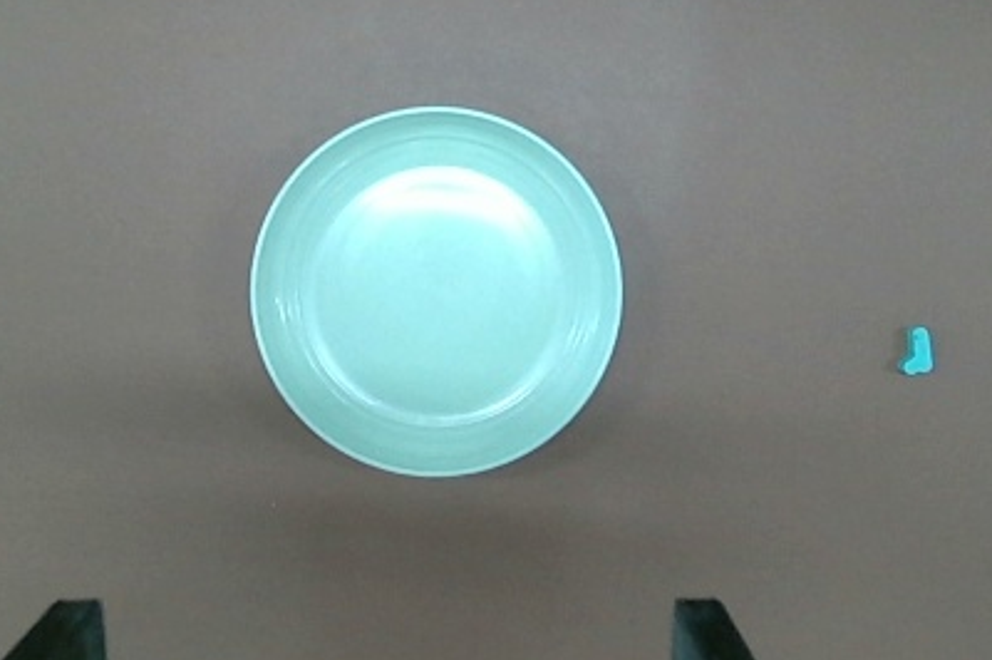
left/right + up/down from the tool axis to the green plate seen at (435, 269)
[m]
Answer:
0.001 m to the right and 0.023 m up.
Going 0.9 m along the direction the fingers point: short of the green plate seen at (435, 269) still?
Answer:
No.
